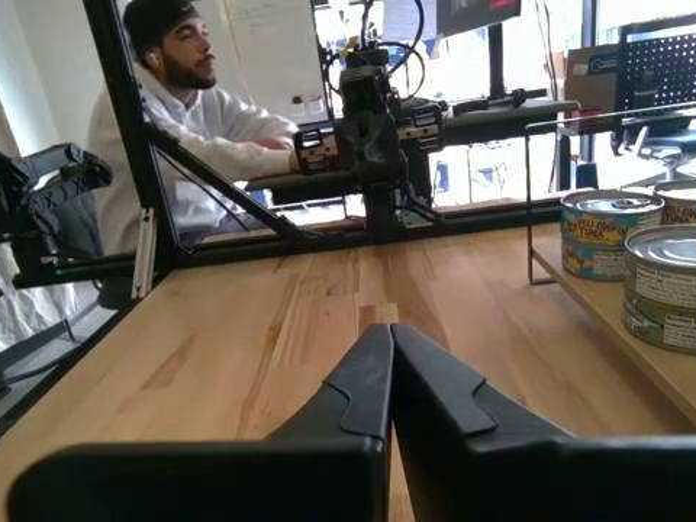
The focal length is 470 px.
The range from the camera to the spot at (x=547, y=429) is 2.4 inches.
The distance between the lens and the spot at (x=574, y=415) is 13.3 inches.
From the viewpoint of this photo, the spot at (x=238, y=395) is 16.6 inches away.
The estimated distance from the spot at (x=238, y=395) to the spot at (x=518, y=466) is 16.0 inches.
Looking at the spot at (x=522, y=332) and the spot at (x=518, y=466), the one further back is the spot at (x=522, y=332).
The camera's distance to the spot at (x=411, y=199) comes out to 29.4 inches.
